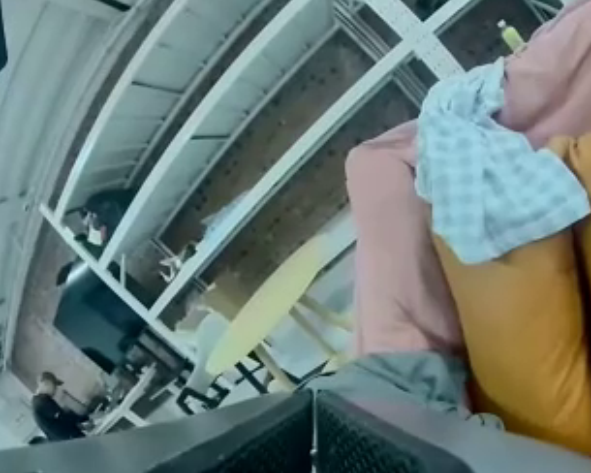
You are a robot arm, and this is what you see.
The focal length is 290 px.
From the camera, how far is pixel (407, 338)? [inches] The camera is 16.2 inches from pixel (407, 338).
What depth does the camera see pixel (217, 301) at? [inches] Pixel (217, 301) sits about 63.3 inches away.
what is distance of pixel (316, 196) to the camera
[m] I'd say 1.917 metres.
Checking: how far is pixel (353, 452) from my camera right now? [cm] About 7.8 centimetres from the camera.
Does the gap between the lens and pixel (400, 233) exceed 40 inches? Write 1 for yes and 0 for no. 0
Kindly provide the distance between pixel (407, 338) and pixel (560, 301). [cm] It comes to 23.5 centimetres.
